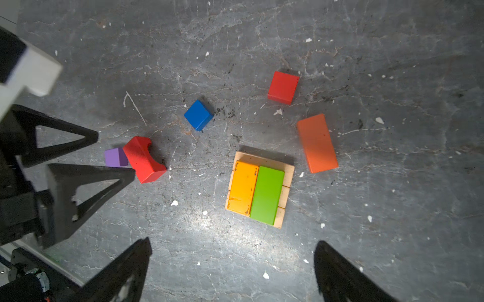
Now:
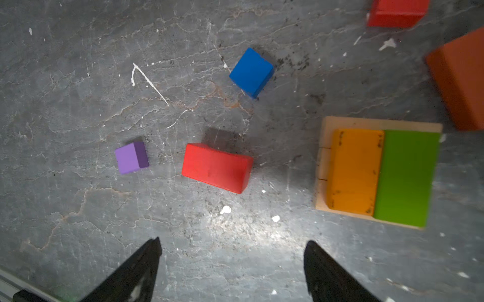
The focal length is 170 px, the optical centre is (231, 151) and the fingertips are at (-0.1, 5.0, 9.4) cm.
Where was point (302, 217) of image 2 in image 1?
[221, 213]
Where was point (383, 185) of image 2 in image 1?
[255, 198]
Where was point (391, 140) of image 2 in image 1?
[261, 172]
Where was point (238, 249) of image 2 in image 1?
[179, 231]
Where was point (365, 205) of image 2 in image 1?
[245, 209]
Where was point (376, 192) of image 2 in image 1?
[251, 201]
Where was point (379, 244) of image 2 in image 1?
[263, 237]
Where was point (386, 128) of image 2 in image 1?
[267, 164]
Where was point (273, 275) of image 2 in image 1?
[199, 251]
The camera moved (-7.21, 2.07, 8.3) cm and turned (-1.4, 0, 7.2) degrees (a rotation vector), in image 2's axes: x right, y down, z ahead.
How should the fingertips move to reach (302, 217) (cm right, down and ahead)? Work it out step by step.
Same point in image 1: (221, 213)
Lens distortion: small
Without the rotation = (221, 213) rotated by (1.4, 0, -7.2) degrees = (229, 209)
Disparity in x = 229 − 302 = -73 px
Pixels from centre = 229 − 231 = -2 px
Depth = (focal length × move right − pixels from centre × move ahead) / disparity = (170 × (-7.21) − (-2) × 8.3) / (-73) = (-1225.7 − (-16.6)) / (-73) = -1209.1 / (-73) = 16.6 cm
Right of the camera ≈ 7.0 cm
Down from the camera ≈ 6.0 cm
Offset = (right, down, depth) − fingertips = (7.0, 6.0, 16.6) − (-0.1, 5.0, 9.4) = (7.1, 1.0, 7.2) cm
Between the fingers? no
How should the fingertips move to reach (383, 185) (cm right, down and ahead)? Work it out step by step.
Same point in image 1: (255, 198)
Lens distortion: small
Without the rotation = (255, 198) rotated by (1.4, 0, -7.2) degrees = (260, 190)
Disparity in x = 260 − 383 = -123 px
Pixels from centre = 260 − 231 = 29 px
Depth = (focal length × move right − pixels from centre × move ahead) / disparity = (170 × (-7.21) − 29 × 8.3) / (-123) = (-1225.7 − 240.7) / (-123) = -1466.4 / (-123) = 11.9 cm
Right of the camera = (x − centre x) × depth / focal length = (383 − 231) × 11.9 / 170 = 10.6 cm
Down from the camera = (y − centre y) × depth / focal length = (185 − 151) × 11.9 / 170 = 2.4 cm
Offset = (right, down, depth) − fingertips = (10.6, 2.4, 11.9) − (-0.1, 5.0, 9.4) = (10.7, -2.6, 2.5) cm
Between the fingers? no
